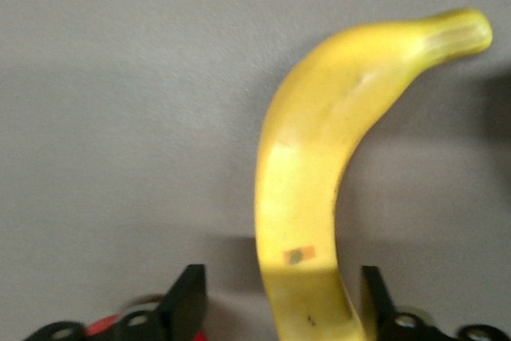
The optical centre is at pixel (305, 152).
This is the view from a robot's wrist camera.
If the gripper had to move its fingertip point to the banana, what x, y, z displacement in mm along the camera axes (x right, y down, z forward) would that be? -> (27, -88, -30)
